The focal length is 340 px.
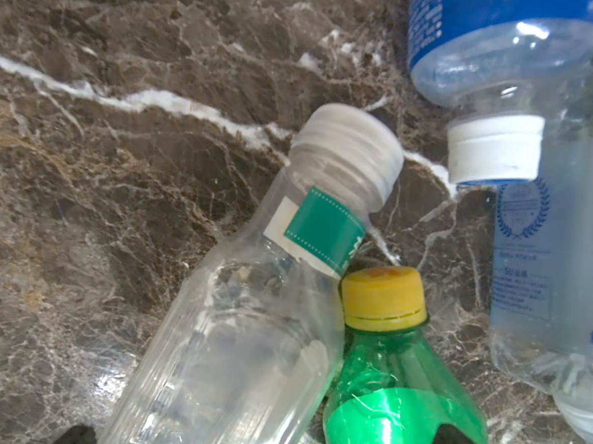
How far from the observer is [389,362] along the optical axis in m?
0.14

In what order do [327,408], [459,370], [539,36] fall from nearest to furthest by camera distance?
[539,36] → [327,408] → [459,370]

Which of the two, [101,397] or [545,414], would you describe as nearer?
[101,397]

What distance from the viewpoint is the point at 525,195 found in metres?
0.16

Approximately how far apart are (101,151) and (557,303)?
202 millimetres

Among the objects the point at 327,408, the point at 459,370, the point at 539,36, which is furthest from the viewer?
the point at 459,370

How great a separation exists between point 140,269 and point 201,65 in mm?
88

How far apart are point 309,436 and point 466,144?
14.1 centimetres

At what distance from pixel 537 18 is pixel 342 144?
0.217 feet

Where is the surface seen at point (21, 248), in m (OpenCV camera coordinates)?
(-0.117, 0.010, 0.132)

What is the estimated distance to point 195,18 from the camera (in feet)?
0.49

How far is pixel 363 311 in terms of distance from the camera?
0.14m

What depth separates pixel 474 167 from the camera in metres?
0.14

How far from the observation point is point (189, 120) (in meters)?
0.15

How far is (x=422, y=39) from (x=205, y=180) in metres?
0.10

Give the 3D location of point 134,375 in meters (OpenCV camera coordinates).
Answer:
(-0.073, 0.065, 0.141)

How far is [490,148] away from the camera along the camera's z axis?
0.14m

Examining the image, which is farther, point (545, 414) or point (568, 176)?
point (545, 414)

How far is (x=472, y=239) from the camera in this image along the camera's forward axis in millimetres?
185

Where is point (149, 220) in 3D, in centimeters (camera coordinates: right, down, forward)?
(-6.6, 0.0, 14.5)

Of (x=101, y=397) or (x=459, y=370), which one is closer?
(x=101, y=397)

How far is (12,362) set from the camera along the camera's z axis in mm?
130

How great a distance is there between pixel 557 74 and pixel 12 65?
20.8 cm
